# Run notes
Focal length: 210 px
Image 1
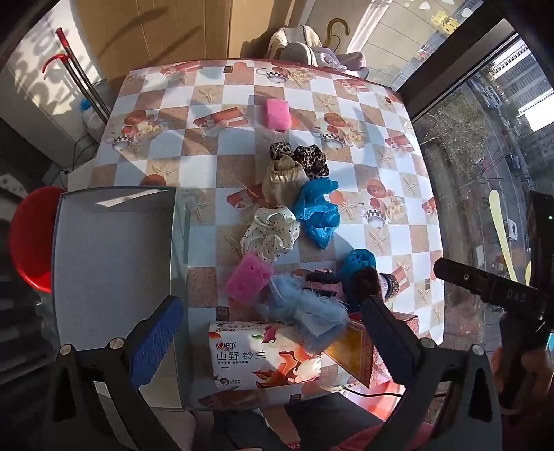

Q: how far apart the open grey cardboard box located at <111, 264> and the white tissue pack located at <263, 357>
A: 11.0 inches
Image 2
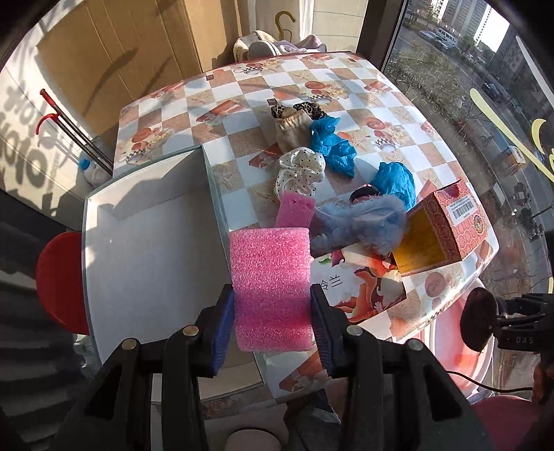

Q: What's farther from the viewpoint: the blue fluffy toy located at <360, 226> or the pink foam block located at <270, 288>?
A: the blue fluffy toy
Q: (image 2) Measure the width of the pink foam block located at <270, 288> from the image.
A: 1.6 inches
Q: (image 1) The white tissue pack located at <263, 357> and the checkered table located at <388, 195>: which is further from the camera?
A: the checkered table
